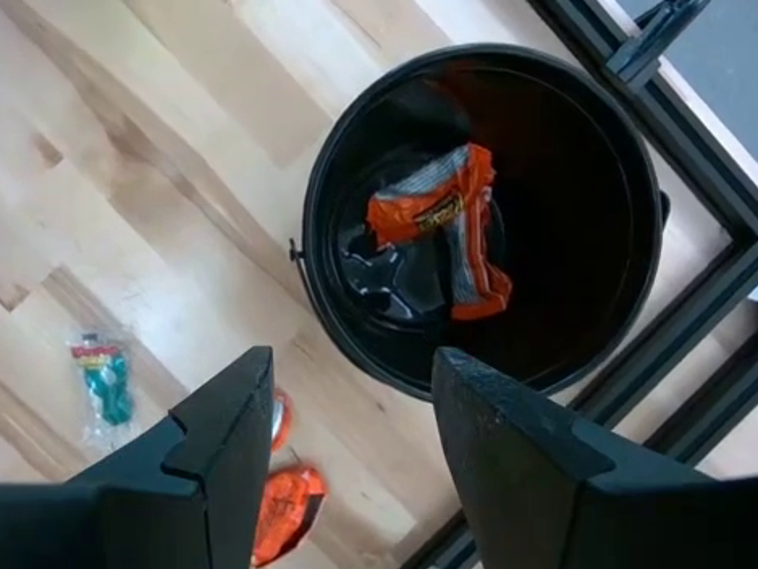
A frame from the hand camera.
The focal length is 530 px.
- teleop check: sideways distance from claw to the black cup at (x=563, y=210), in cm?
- 11.5 cm right
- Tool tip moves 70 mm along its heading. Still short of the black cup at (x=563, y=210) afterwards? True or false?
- true
